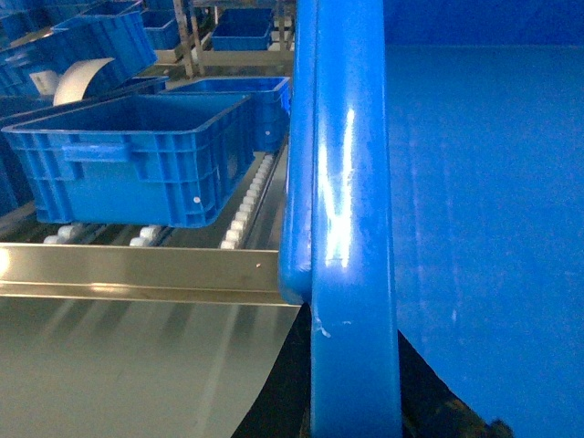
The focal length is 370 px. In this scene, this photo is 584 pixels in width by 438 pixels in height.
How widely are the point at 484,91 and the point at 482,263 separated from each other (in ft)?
0.416

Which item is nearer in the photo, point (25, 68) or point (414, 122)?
point (414, 122)

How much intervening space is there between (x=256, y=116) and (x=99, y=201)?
47.5 cm

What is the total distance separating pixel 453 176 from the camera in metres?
0.242

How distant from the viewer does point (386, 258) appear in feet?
0.231

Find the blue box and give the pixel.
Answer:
(136, 159)

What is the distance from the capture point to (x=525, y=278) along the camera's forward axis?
223 millimetres

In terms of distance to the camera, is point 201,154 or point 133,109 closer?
point 201,154

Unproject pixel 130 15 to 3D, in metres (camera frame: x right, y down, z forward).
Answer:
(-0.524, -0.653, 1.120)

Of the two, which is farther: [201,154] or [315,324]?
[201,154]

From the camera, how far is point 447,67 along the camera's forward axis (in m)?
0.270

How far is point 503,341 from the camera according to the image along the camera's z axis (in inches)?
8.37

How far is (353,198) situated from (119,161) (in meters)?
0.560

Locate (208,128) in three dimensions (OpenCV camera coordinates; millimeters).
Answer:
(-148, -159, 589)

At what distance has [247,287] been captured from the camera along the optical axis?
1.791 ft

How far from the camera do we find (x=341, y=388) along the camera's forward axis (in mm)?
63

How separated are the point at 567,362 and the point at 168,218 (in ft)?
1.862

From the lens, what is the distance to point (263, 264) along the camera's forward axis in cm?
53.2
